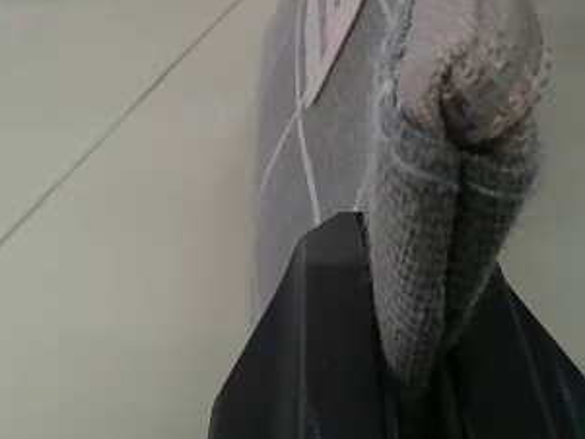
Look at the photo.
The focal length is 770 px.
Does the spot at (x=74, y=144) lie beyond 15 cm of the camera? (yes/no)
yes

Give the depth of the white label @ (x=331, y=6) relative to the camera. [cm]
It's roughly 15.1 cm from the lens.

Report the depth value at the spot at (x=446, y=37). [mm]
Maybe 61 mm.

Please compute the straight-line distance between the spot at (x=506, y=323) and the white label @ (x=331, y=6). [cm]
Best guess: 9.8 cm.

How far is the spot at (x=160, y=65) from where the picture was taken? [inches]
It's 13.7 in away.

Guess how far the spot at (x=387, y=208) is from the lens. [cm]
Estimated at 6.2 cm.

